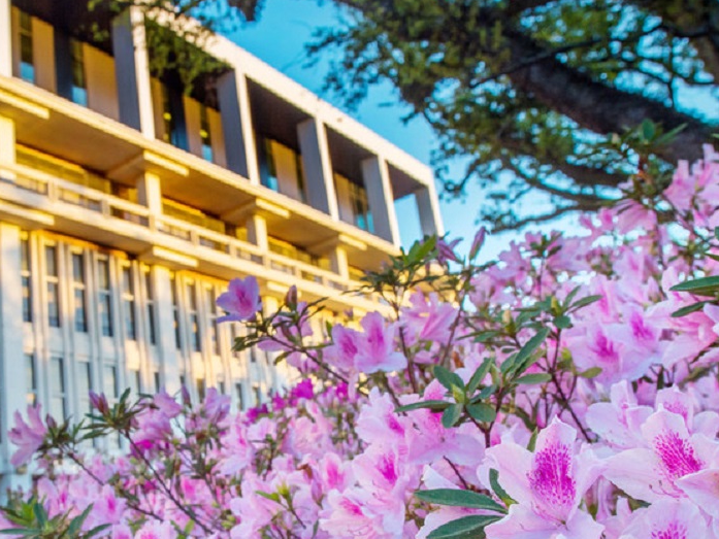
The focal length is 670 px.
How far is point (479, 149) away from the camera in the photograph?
4.11 meters

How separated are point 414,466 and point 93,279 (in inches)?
665

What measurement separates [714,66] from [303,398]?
2838 millimetres

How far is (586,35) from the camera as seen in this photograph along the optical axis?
396 cm

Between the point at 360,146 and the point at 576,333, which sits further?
the point at 360,146

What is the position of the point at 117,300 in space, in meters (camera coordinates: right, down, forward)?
(-6.27, 0.77, 16.51)

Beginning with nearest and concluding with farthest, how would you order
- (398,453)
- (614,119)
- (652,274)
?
(398,453) → (652,274) → (614,119)

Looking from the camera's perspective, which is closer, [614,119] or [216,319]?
[216,319]

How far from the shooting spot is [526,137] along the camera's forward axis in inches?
160

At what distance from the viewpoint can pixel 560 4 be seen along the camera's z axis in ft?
13.2

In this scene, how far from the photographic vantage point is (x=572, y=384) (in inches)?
48.0

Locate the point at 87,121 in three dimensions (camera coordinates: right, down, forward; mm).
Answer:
(-6841, -3751, 16226)

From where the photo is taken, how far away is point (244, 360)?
768 inches

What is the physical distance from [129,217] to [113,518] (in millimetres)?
17429

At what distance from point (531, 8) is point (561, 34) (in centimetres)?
22

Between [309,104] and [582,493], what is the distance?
2388 cm

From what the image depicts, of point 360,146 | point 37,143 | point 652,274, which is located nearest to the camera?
point 652,274

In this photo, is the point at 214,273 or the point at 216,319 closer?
the point at 216,319

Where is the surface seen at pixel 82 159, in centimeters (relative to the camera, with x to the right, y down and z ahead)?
(-773, -311, 1790)

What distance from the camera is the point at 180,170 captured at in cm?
1915

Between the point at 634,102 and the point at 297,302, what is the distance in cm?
268

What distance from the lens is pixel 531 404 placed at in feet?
4.02

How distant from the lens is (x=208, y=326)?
18.7 metres
